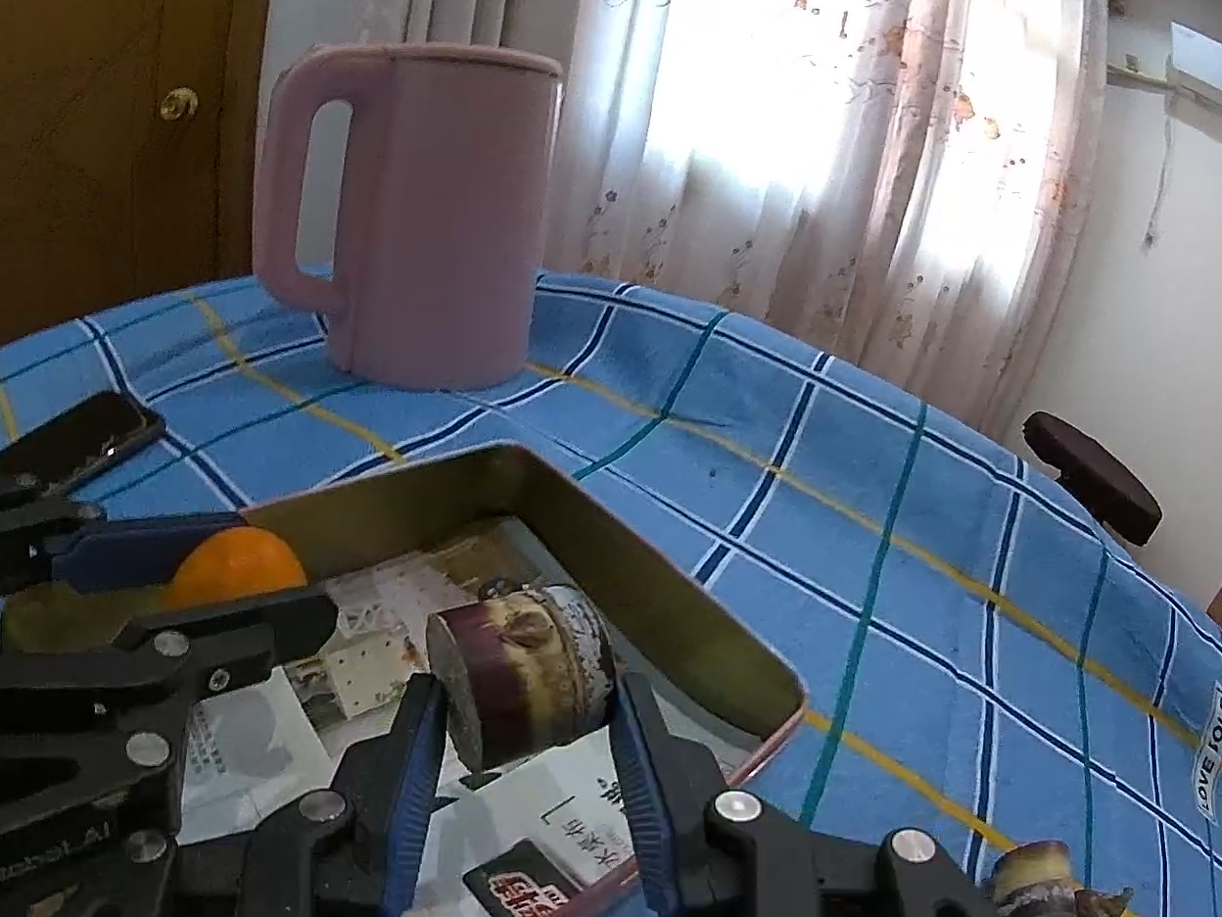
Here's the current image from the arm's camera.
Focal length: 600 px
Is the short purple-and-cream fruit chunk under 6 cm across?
yes
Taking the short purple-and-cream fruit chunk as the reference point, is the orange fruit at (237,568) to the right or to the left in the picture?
left
